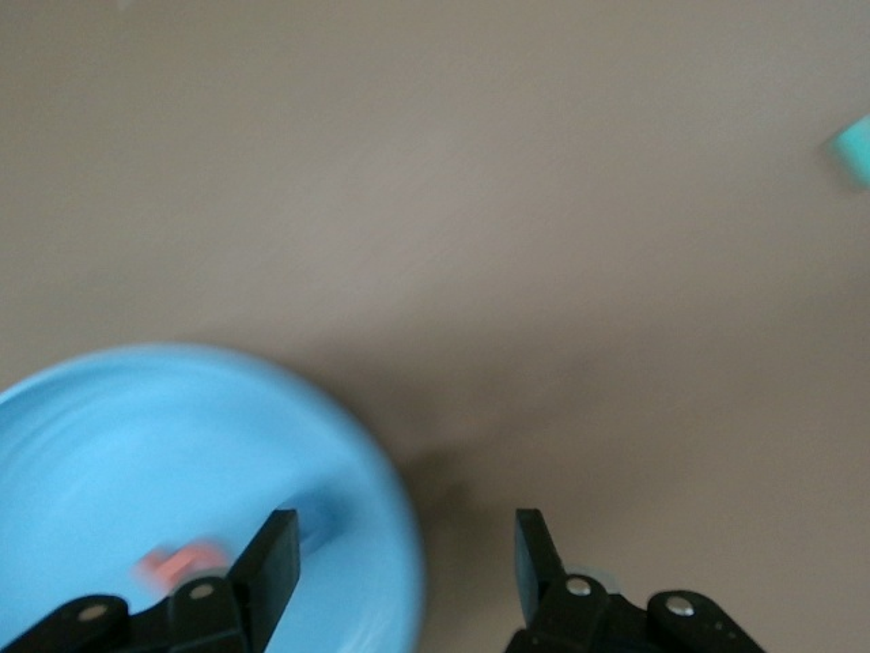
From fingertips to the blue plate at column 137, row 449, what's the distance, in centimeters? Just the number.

12.9

